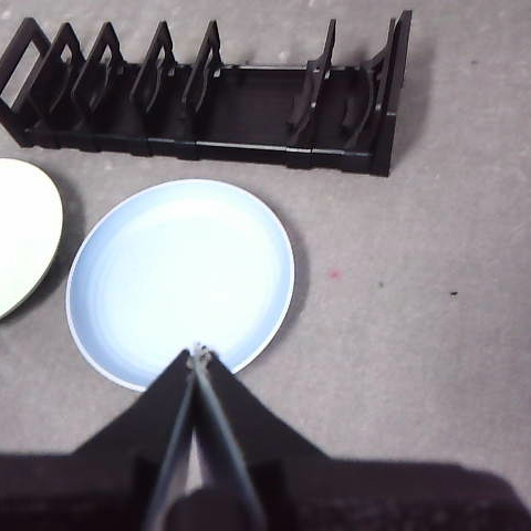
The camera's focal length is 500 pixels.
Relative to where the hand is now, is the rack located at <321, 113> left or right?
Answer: right
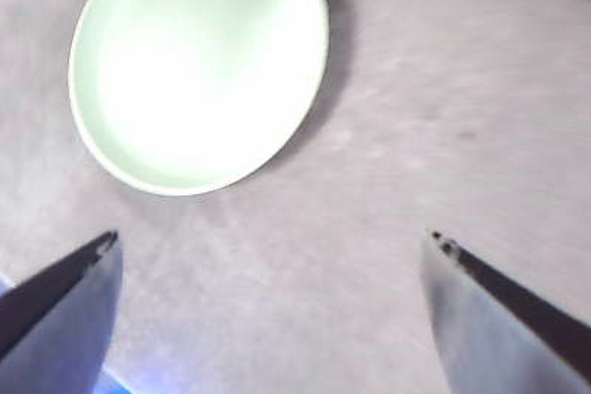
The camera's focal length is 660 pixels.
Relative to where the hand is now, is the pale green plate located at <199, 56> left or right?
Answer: left
